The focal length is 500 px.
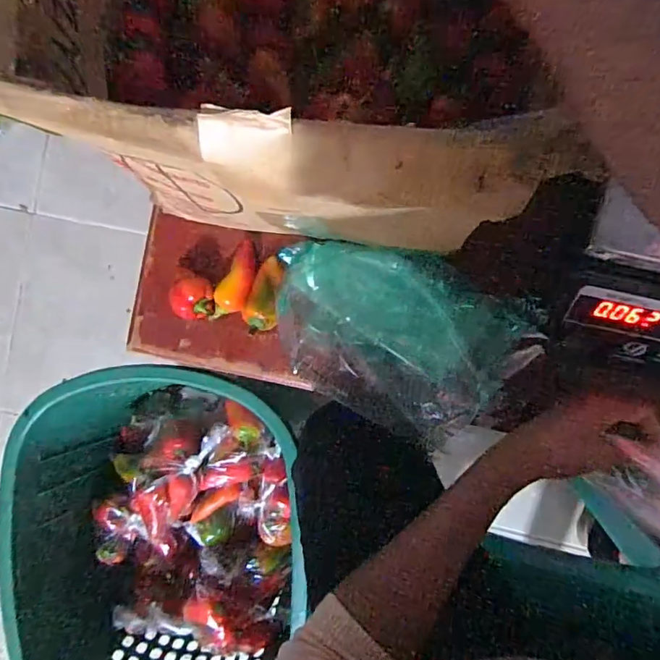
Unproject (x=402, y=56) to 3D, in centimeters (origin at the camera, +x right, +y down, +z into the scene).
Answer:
(6.5, -24.1, 45.4)

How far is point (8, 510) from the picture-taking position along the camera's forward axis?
0.545 m

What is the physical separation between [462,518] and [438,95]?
0.371 meters

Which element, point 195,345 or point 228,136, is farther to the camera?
point 195,345

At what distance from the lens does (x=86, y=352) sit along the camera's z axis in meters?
0.999

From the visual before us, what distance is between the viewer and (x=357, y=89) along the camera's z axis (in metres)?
0.460

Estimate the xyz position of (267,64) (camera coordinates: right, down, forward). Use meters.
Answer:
(-0.056, -0.236, 0.457)

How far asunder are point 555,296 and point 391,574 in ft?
0.892

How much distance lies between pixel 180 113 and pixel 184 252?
0.892 ft

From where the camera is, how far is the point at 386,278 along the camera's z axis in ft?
1.538

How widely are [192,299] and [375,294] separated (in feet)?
0.583

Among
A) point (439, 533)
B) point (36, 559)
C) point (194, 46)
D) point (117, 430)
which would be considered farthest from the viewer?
point (117, 430)

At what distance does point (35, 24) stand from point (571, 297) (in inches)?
17.30

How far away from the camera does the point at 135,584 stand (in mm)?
647

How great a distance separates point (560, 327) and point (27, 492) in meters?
0.595

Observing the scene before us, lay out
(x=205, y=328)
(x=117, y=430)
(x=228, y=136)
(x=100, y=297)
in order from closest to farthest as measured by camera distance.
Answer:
(x=228, y=136), (x=205, y=328), (x=117, y=430), (x=100, y=297)

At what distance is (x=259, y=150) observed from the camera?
0.265 metres

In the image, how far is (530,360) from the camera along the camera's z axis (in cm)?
44.2

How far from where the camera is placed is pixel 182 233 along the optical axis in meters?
0.512

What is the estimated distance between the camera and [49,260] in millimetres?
943

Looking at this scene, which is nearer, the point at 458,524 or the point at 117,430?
the point at 458,524

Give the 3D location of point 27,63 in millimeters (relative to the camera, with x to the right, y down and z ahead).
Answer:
(-189, -167, 320)

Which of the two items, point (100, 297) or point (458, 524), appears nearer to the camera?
point (458, 524)
